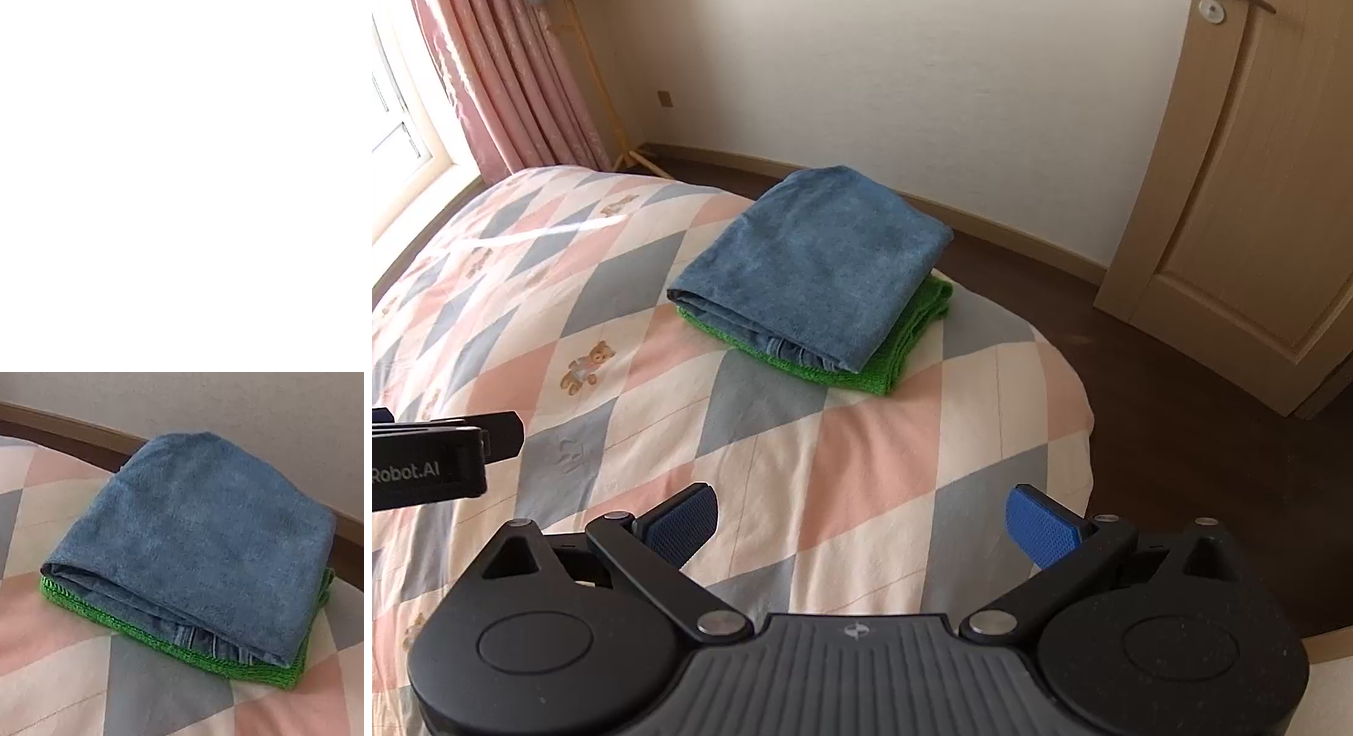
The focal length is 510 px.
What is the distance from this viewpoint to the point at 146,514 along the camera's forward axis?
1.691ft

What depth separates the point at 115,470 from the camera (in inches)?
63.75

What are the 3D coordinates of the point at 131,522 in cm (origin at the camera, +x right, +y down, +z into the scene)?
(-5.0, -3.2, 50.6)

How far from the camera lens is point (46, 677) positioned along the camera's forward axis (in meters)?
0.447

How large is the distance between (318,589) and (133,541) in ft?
0.617

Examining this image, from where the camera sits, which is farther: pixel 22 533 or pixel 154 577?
pixel 22 533

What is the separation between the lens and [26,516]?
1.906 feet

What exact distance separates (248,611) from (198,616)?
47mm

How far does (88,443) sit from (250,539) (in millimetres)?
1315

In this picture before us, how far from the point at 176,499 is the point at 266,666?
0.194 metres

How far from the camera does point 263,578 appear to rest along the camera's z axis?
48.4cm

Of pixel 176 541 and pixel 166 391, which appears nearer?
pixel 176 541

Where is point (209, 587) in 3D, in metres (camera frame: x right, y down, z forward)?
(0.025, 0.030, 0.461)

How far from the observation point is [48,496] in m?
0.607

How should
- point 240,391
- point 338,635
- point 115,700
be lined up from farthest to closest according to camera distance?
point 240,391
point 338,635
point 115,700

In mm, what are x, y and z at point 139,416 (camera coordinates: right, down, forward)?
(-118, -440, 1579)

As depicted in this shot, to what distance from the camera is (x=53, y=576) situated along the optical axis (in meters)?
0.476

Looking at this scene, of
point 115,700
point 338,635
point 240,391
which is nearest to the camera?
point 115,700

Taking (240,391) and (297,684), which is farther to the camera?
(240,391)

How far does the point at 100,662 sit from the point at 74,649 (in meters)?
0.030

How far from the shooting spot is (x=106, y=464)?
5.360 feet

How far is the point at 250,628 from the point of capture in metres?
0.435

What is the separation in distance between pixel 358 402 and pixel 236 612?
1.025 meters
